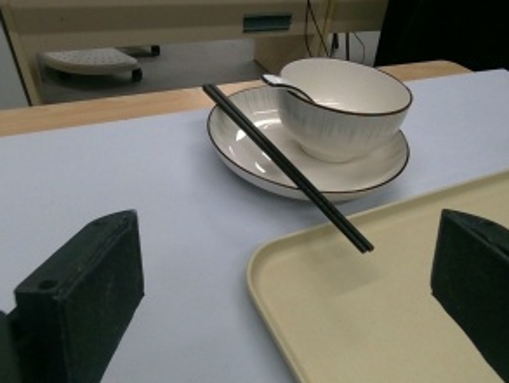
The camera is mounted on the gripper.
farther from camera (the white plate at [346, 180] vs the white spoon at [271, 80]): white plate
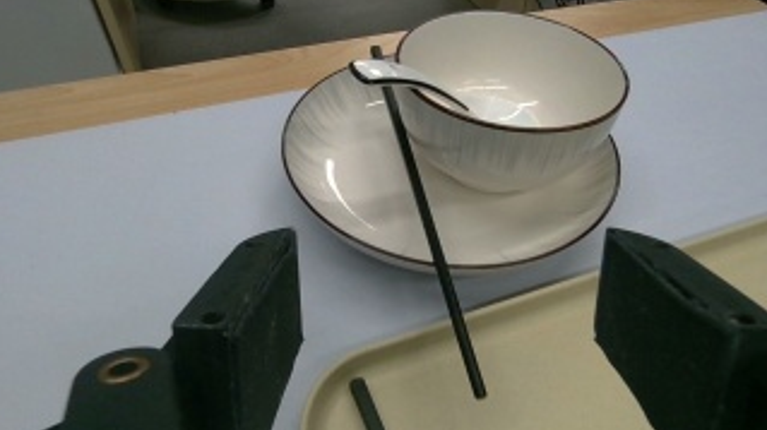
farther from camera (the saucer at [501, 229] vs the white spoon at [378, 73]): saucer
